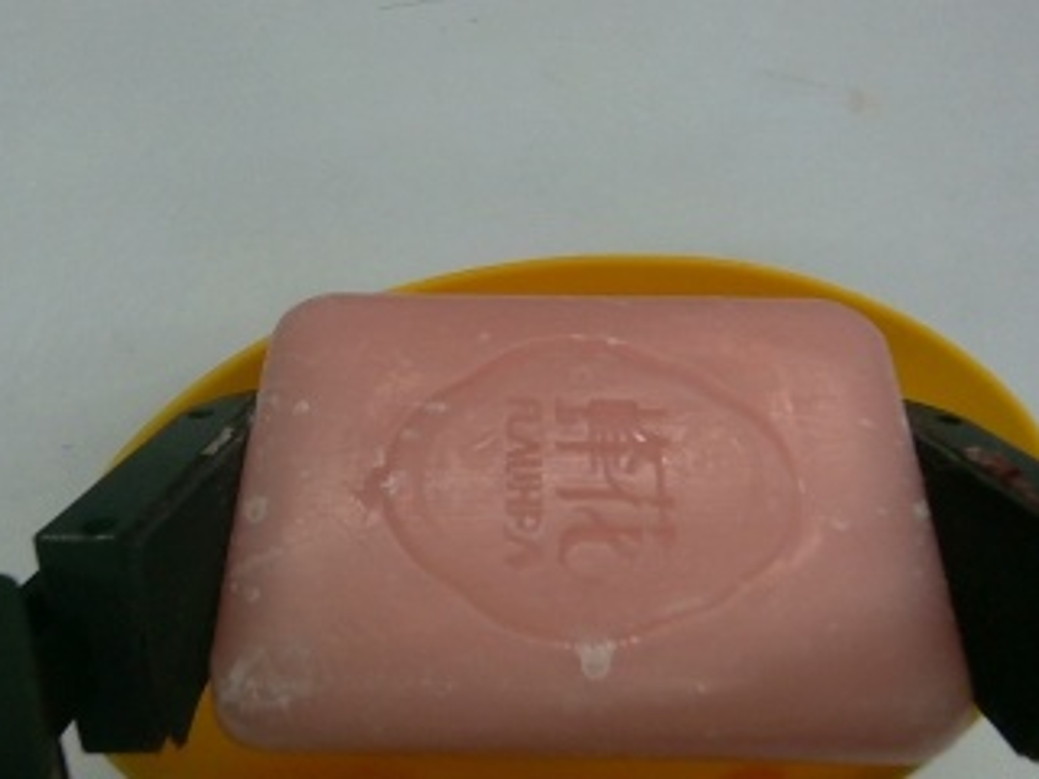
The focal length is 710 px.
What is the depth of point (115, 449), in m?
0.150
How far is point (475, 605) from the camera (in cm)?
6.9
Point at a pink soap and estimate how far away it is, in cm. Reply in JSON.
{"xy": [582, 537], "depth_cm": 7.1}
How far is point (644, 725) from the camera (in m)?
0.065
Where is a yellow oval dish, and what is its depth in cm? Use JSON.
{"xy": [943, 374], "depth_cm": 15.8}
